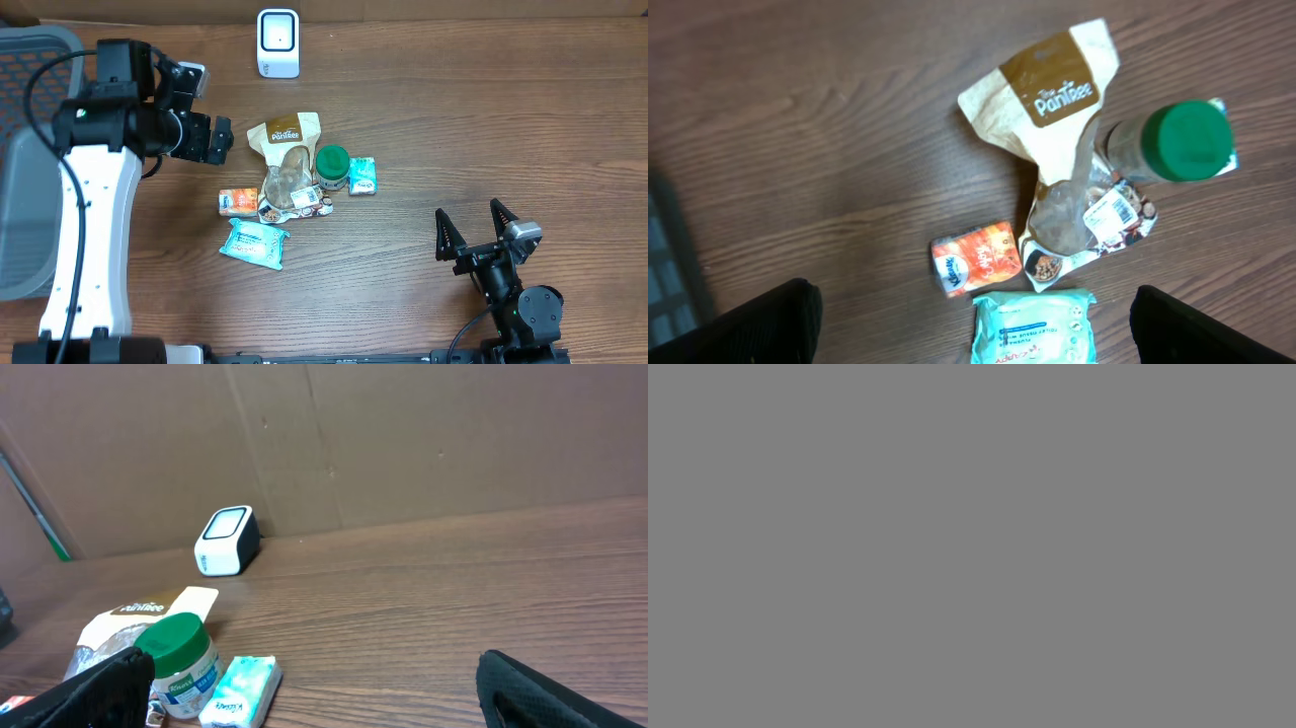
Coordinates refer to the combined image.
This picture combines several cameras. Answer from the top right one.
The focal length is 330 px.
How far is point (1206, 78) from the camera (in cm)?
35.5
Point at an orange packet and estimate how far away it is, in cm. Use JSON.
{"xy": [974, 259], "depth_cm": 30.1}
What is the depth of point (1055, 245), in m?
0.303
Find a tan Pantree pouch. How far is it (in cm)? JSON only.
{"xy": [1047, 96], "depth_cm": 26.1}
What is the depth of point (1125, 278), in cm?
34.3
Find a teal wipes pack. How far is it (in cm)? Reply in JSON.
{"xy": [1034, 329], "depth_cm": 30.9}
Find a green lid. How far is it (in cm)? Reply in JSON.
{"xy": [1192, 142], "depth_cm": 26.2}
